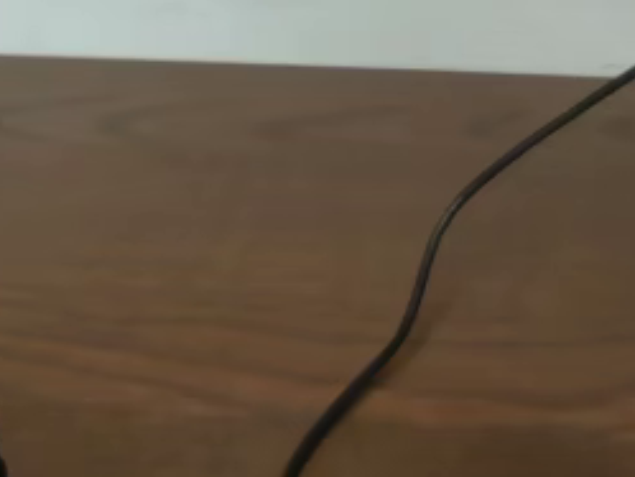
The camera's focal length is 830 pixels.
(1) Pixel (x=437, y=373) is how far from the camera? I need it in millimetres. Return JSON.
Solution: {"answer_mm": 349}
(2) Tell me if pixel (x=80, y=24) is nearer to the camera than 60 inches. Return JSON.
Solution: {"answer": true}
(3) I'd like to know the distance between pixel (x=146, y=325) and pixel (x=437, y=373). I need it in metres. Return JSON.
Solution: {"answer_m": 0.133}
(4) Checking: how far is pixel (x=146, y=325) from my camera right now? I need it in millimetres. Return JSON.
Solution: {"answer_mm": 386}
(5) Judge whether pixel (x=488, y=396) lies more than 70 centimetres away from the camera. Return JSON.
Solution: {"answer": false}
